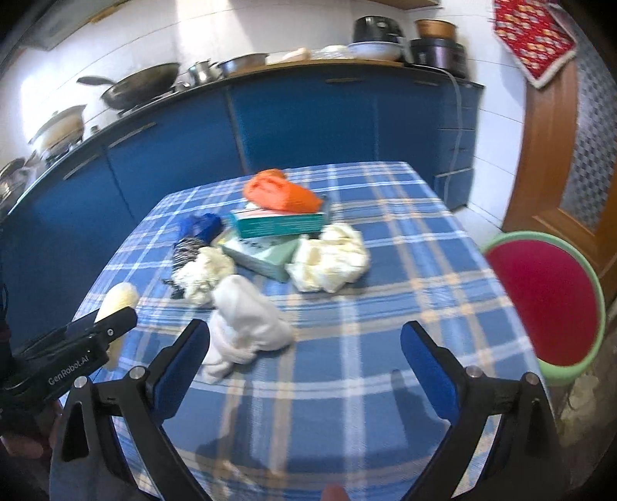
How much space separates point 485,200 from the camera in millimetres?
1094

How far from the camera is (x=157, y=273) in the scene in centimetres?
27.4

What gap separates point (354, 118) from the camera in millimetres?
684

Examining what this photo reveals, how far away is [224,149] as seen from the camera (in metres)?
0.594

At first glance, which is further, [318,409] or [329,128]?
[329,128]

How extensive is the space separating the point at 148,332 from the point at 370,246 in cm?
25.8

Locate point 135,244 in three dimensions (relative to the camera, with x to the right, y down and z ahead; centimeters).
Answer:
(-30.9, -1.9, 35.0)

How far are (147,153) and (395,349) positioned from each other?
701 mm

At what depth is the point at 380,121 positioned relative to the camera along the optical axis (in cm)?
72.3

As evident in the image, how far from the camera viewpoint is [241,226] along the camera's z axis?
0.685ft

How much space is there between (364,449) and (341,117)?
2.615ft

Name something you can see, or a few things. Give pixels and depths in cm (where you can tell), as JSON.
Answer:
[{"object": "wooden door", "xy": [548, 154]}, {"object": "white cloth", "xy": [247, 320], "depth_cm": 14.6}]

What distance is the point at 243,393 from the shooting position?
0.149 m

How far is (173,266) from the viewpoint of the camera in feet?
0.756

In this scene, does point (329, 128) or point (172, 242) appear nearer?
point (172, 242)

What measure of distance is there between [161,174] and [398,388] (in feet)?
2.317

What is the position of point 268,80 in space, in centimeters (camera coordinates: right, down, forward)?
(-10.4, -48.3, 51.9)

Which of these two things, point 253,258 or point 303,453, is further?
point 253,258
